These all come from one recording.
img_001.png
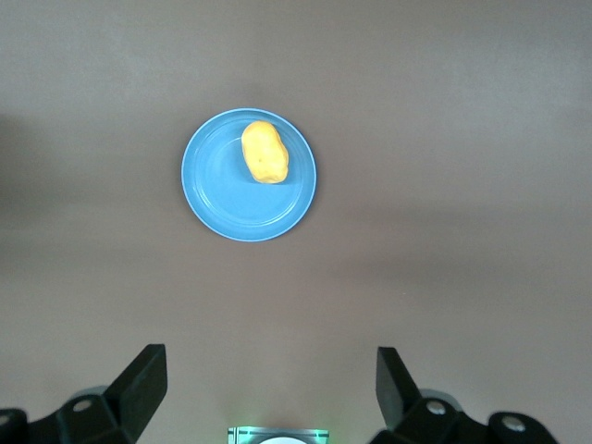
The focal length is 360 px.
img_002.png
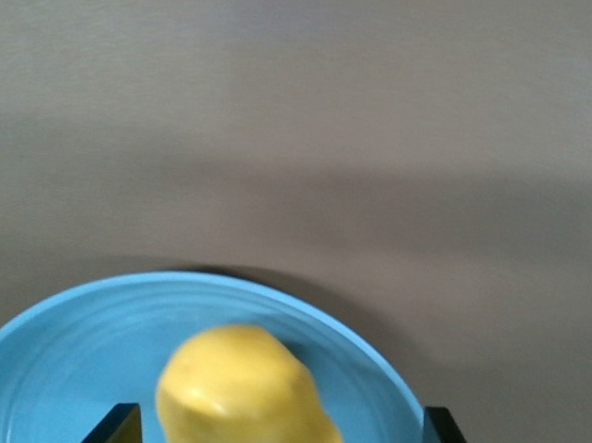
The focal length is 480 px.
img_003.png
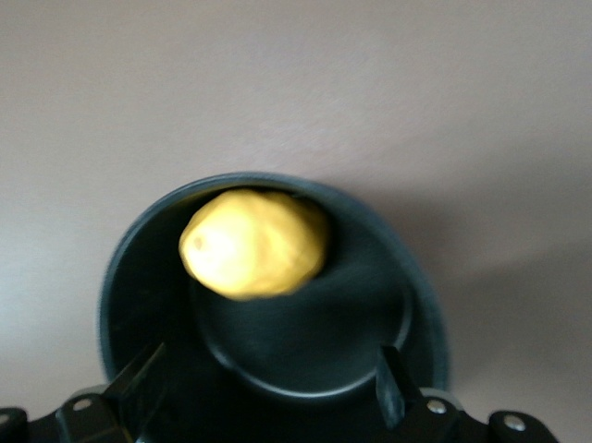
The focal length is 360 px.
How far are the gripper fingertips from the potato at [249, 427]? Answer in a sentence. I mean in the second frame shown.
Measured from the fingertips, the potato at [249, 427] is 2.0 centimeters away.
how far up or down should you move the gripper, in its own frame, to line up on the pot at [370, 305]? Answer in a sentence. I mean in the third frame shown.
On the wrist cam picture, the pot at [370, 305] is away from where the fingers aim, vertically, by 0.3 centimeters up.
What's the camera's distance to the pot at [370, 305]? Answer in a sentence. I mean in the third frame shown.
In camera coordinates, the pot at [370, 305] has a depth of 21.9 centimeters.
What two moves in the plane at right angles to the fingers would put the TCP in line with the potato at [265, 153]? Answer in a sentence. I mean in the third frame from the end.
Centering the claw on the potato at [265, 153] means moving it 3.2 centimeters to the left and 11.7 centimeters up.
